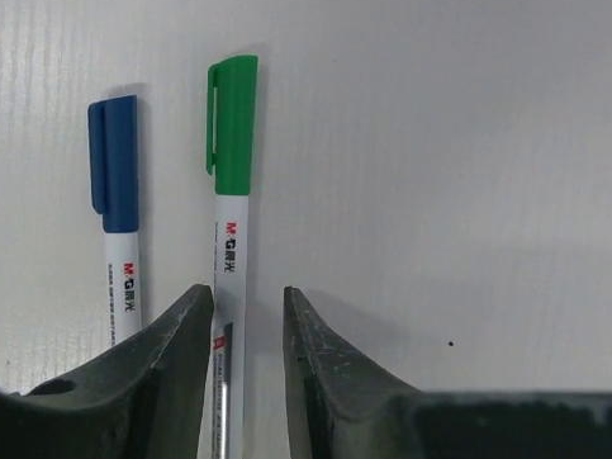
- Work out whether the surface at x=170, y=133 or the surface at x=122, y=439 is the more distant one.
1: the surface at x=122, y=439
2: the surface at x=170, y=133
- 2: the surface at x=170, y=133
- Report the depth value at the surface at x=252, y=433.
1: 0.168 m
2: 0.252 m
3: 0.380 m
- 1: 0.168 m
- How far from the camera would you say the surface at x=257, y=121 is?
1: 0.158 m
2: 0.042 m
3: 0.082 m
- 1: 0.158 m
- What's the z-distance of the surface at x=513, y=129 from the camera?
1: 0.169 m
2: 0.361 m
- 1: 0.169 m
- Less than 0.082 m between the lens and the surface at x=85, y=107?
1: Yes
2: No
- 2: No
